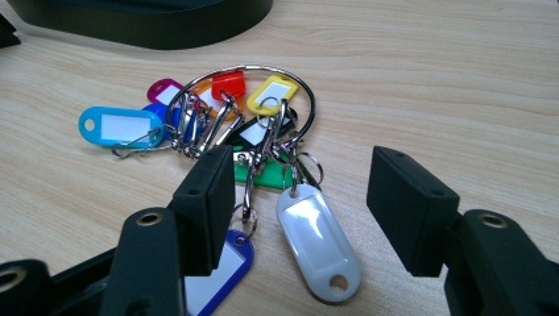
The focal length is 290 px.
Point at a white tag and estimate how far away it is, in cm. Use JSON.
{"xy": [323, 252], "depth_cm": 11.4}
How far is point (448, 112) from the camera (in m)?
0.166
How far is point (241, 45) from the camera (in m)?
0.228
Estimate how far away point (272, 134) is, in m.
0.152
